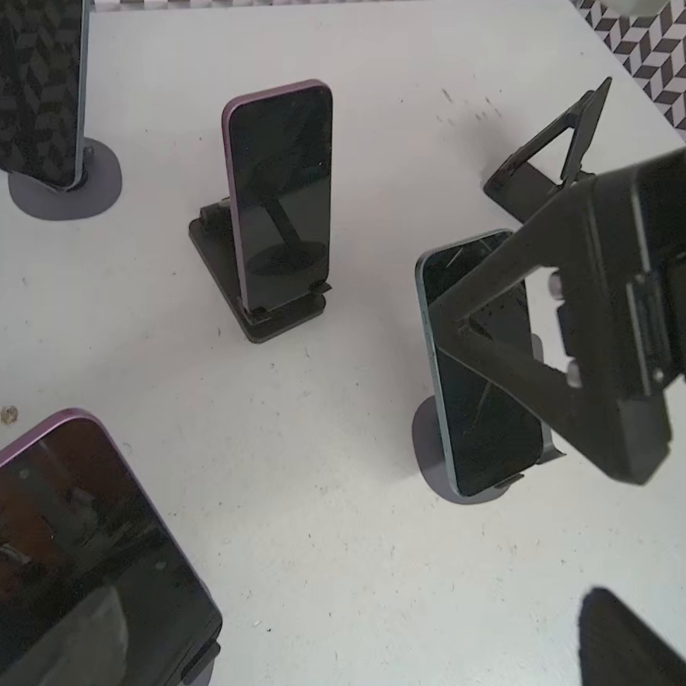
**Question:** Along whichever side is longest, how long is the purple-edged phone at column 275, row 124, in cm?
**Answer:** Roughly 15.1 cm

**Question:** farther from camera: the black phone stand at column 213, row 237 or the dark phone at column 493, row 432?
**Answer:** The black phone stand

